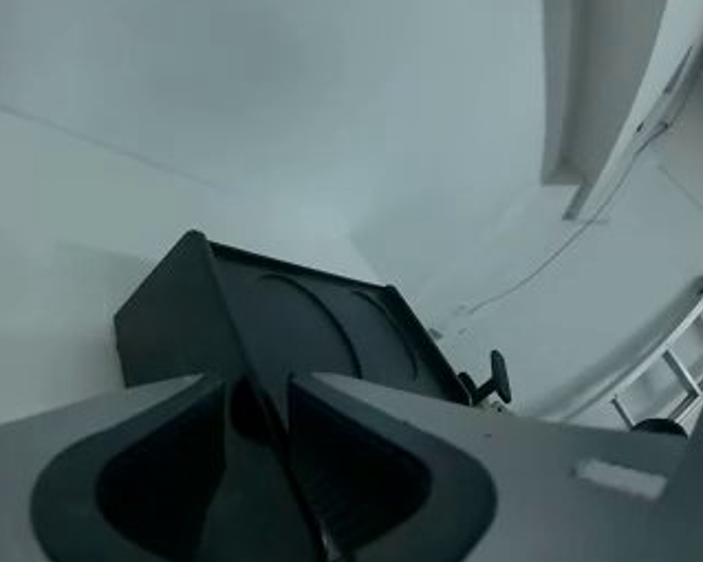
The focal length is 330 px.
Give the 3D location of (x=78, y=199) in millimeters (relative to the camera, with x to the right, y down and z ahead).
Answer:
(-180, -50, 168)

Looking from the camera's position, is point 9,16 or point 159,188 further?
point 159,188

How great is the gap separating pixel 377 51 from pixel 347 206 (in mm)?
265

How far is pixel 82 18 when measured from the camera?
0.427 ft

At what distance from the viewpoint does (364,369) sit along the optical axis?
177 mm

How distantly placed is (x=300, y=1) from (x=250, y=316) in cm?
27.1

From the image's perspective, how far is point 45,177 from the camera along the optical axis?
0.149 metres

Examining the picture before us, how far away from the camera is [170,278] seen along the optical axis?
0.396ft

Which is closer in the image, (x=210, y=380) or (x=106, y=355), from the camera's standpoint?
(x=210, y=380)

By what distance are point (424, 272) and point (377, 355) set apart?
1055mm

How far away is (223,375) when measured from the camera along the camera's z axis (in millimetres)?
109

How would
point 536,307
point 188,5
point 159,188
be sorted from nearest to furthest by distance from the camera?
point 188,5 < point 159,188 < point 536,307

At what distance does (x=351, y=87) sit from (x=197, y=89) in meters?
0.183

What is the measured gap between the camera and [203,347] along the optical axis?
113mm

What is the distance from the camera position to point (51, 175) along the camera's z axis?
0.507 ft

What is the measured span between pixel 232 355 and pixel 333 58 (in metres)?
0.316

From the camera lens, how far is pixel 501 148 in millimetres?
757

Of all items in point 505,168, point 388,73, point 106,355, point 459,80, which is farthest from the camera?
point 505,168

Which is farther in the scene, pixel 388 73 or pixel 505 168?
pixel 505 168

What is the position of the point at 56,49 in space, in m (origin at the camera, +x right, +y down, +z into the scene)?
(-0.196, -0.158, 0.133)

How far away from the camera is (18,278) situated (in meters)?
0.112

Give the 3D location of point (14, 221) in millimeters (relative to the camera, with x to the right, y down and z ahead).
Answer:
(-181, -25, 119)

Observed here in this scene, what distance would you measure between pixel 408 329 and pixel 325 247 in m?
0.273
